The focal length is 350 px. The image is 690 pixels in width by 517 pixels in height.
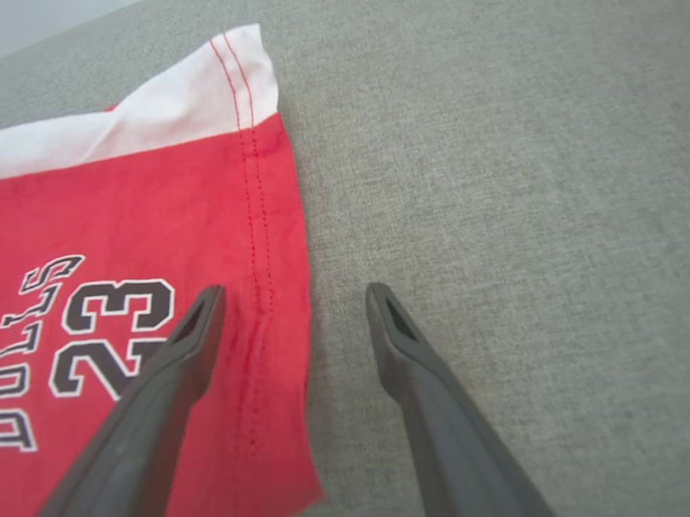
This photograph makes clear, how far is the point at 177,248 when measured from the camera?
0.441 ft

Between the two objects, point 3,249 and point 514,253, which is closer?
point 514,253

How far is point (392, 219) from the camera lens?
12.7cm

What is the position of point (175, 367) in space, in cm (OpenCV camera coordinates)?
(-3.9, 2.5, 7.6)

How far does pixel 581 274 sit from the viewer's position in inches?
4.34

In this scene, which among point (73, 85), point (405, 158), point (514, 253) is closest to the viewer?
point (514, 253)

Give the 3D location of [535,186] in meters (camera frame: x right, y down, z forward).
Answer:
(0.064, -0.024, 0.127)

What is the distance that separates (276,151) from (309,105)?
27mm

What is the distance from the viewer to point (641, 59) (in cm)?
15.1

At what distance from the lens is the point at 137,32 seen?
0.746 ft

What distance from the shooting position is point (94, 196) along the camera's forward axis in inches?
6.13

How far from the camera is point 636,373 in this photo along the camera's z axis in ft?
0.32

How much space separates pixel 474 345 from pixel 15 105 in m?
0.30

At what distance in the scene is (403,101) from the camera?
15.5 centimetres

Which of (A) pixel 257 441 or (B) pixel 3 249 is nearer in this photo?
(A) pixel 257 441

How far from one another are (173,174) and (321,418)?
0.410 feet

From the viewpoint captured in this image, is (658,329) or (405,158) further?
(405,158)

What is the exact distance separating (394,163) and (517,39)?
0.283 ft

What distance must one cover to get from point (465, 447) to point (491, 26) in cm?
18.3

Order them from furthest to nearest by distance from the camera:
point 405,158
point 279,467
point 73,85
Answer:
point 73,85, point 405,158, point 279,467

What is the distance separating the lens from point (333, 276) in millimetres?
120

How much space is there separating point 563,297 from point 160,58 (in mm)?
235

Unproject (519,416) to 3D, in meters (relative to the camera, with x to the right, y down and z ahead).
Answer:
(0.046, 0.042, 0.094)
